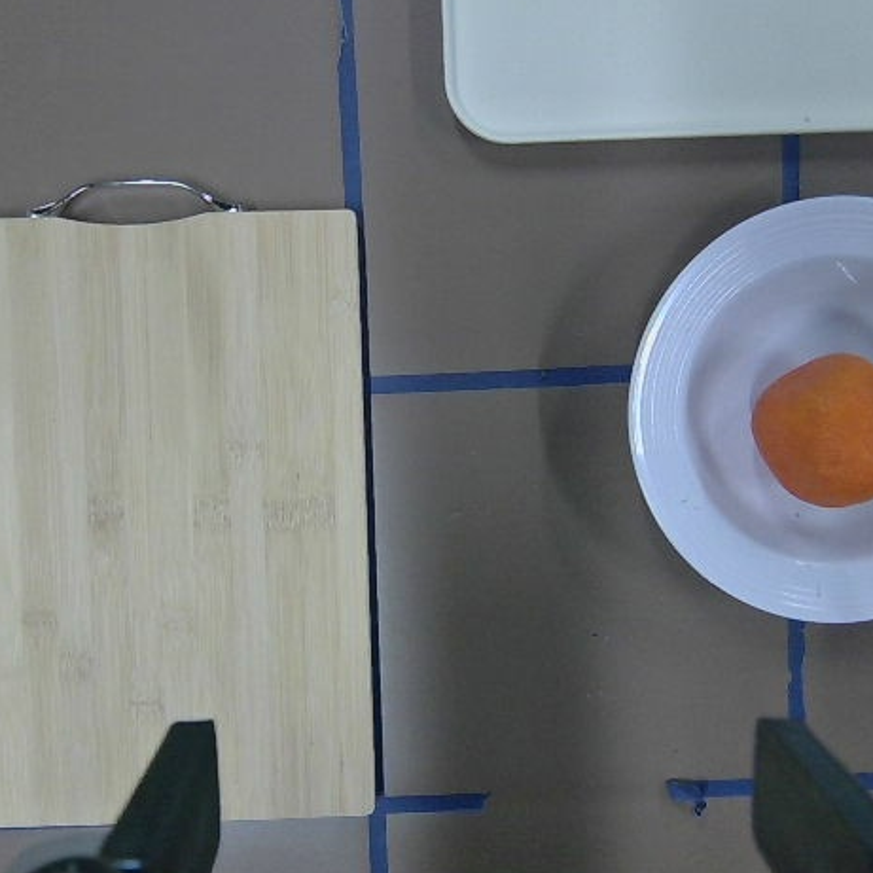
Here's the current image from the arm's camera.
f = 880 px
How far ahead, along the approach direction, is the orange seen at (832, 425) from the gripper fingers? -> 10.5 inches
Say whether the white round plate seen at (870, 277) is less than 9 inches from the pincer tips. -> no
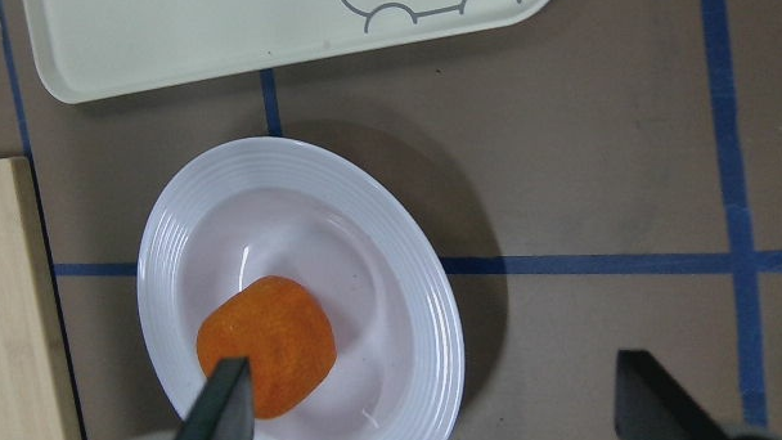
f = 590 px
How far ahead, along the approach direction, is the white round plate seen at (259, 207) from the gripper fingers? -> 7.6 inches
